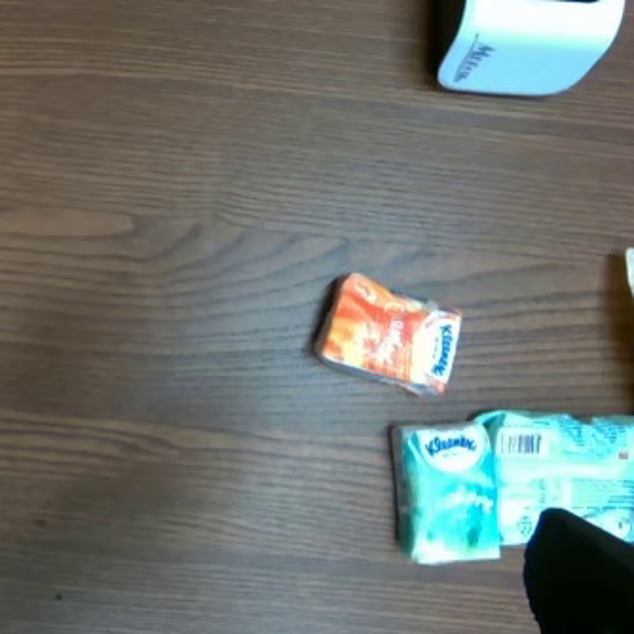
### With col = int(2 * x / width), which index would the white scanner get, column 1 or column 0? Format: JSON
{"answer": "column 1"}

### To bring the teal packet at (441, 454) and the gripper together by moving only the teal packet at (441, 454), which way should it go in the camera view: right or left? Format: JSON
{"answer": "left"}

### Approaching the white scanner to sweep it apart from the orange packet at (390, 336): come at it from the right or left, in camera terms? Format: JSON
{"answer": "left"}

